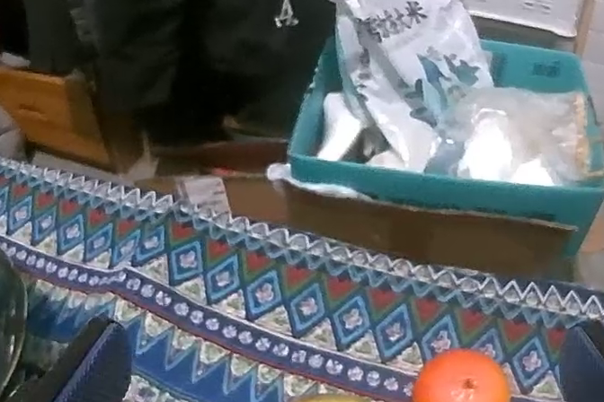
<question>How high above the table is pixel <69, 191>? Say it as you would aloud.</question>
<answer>zero centimetres</answer>
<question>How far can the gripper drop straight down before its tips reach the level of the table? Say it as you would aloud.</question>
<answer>twenty-six centimetres</answer>
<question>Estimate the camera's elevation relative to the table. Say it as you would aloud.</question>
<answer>thirty-eight centimetres</answer>
